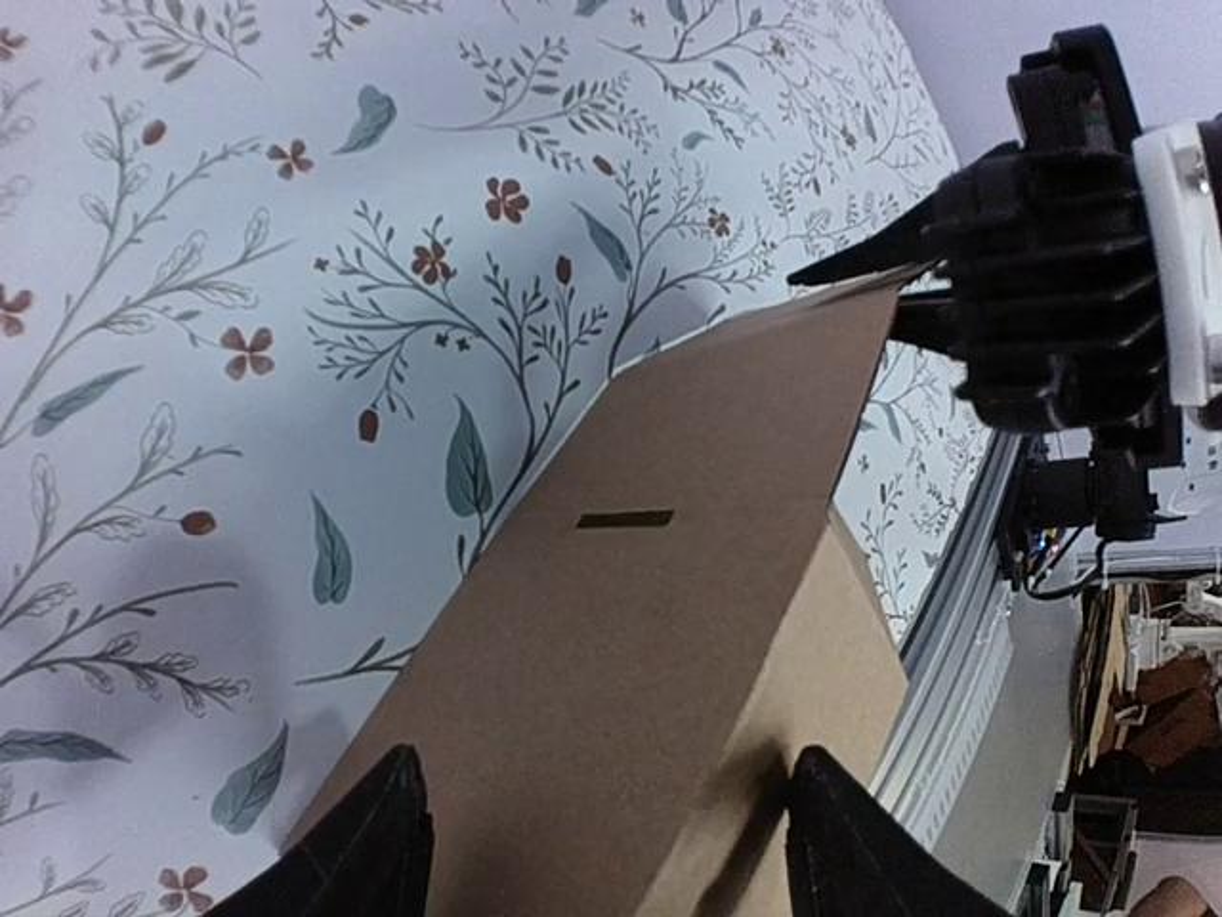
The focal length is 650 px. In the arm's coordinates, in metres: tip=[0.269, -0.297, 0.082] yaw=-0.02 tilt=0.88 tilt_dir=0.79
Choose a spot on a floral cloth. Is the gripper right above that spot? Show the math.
Floral cloth: pixel (333, 249)
Spot straight below the gripper: (608, 785)
Offset right in the picture ~ -0.027 m
Offset up in the picture ~ 0.112 m
Picture right, in the arm's axes = (cos(yaw), sin(yaw)) = (cos(-0.02), sin(-0.02)) = (1.000, -0.020)
Picture up, in the arm's axes = (-sin(yaw), cos(yaw)) = (0.020, 1.000)
Move = offset right * picture right + offset up * picture up = -0.027 * (1.000, -0.020) + 0.112 * (0.020, 1.000) = (-0.025, 0.113) m
New position = tip + move = (0.269, -0.297) + (-0.025, 0.113) = (0.244, -0.184) m
Distance to move = sqrt((-0.025)**2 + 0.113**2) = 0.116 m
Lined up (within 0.02 m)? 0.116 >= 0.02, so no
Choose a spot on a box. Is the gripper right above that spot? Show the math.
Box: pixel (669, 625)
Spot straight below the gripper: (608, 785)
Offset right in the picture ~ 0.017 m
Offset up in the picture ~ 0.024 m
Picture right, in the arm's axes = (cos(yaw), sin(yaw)) = (cos(-0.02), sin(-0.02)) = (1.000, -0.020)
Picture up, in the arm's axes = (-sin(yaw), cos(yaw)) = (0.020, 1.000)
Move = offset right * picture right + offset up * picture up = 0.017 * (1.000, -0.020) + 0.024 * (0.020, 1.000) = (0.017, 0.024) m
New position = tip + move = (0.269, -0.297) + (0.017, 0.024) = (0.286, -0.273) m
Distance to move = sqrt(0.017**2 + 0.024**2) = 0.029 m
Lined up (within 0.02 m)? 0.029 >= 0.02, so no
